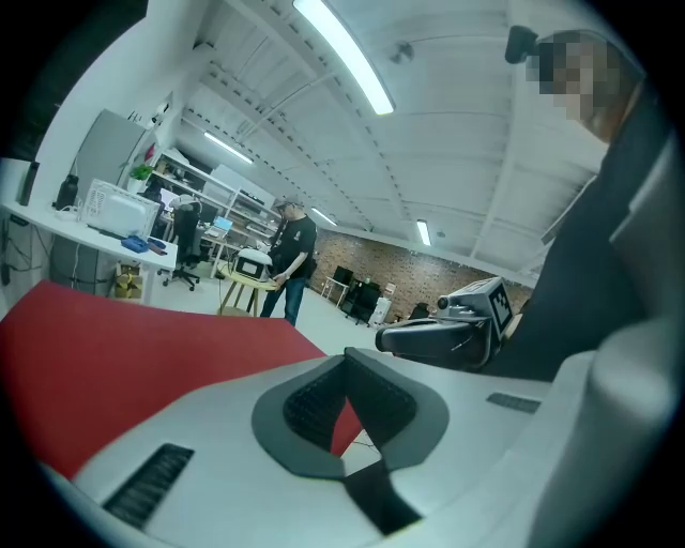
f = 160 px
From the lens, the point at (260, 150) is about 2.90 meters away.
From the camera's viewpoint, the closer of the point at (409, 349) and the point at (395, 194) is the point at (409, 349).
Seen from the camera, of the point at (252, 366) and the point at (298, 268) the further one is the point at (298, 268).
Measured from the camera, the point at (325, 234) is 6.23 meters away.
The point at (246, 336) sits 0.52 meters from the camera.
